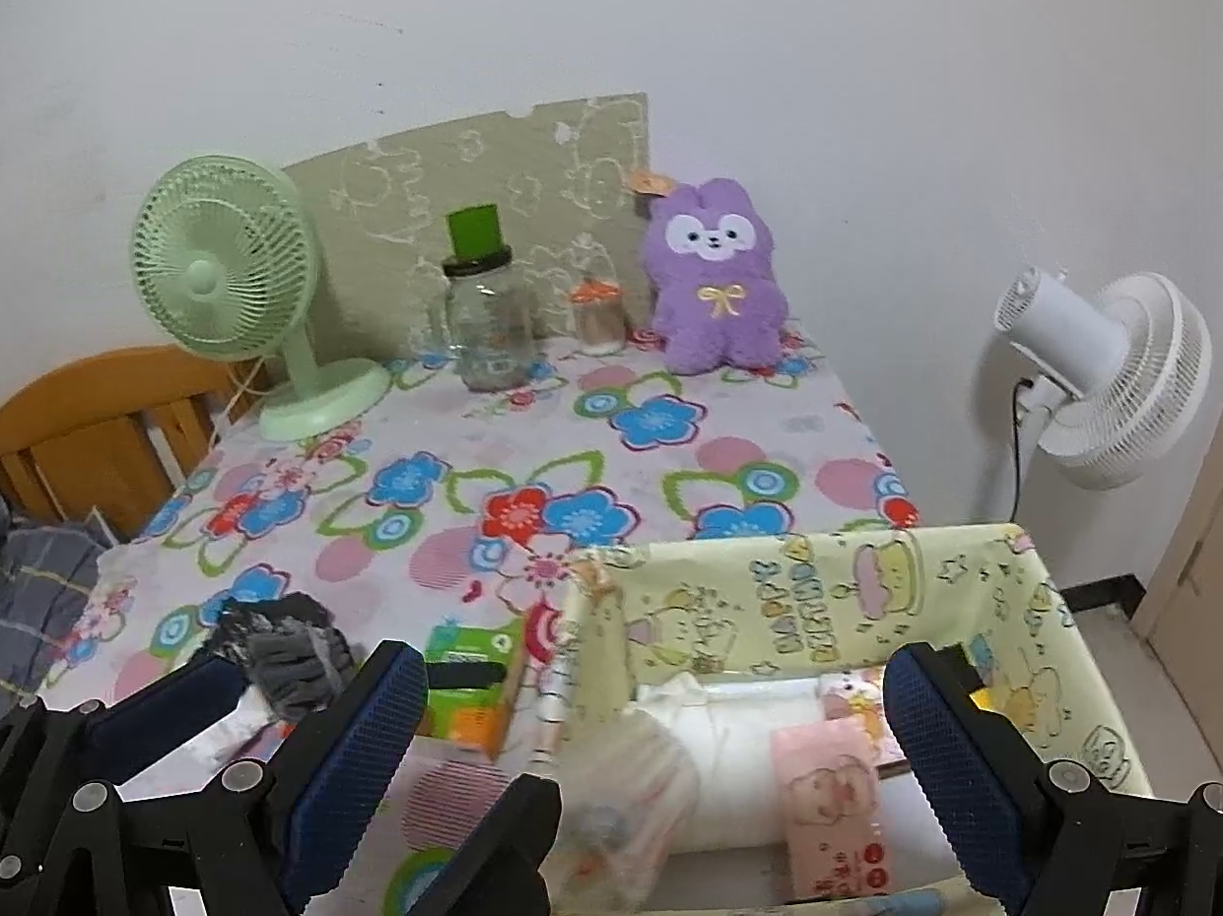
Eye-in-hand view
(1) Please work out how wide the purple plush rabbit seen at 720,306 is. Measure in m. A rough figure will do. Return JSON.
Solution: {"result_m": 0.12}
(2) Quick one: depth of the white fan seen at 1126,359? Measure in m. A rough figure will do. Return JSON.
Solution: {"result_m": 0.52}
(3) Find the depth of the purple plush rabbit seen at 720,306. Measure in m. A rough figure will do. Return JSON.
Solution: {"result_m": 0.56}
